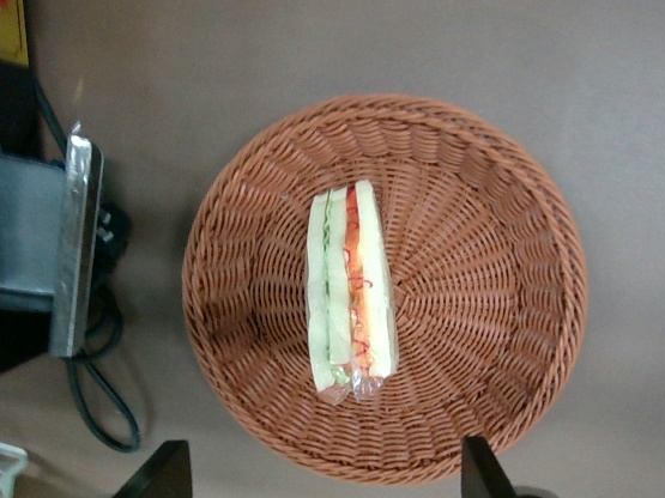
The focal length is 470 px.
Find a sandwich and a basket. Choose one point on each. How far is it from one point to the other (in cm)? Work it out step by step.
Sandwich: at (350, 292), depth ≈ 29.3 cm
Basket: at (503, 299), depth ≈ 37.2 cm
Offset in the image plane ≈ 11.7 cm
Depth offset = 37.2 − 29.3 = 7.9 cm
Total distance = √(offset in the image plane² + depth offset²) = √(11.7² + 7.9²) = 14.1 cm
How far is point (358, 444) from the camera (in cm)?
38.8
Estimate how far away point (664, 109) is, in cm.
34.1
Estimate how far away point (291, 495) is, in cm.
44.8
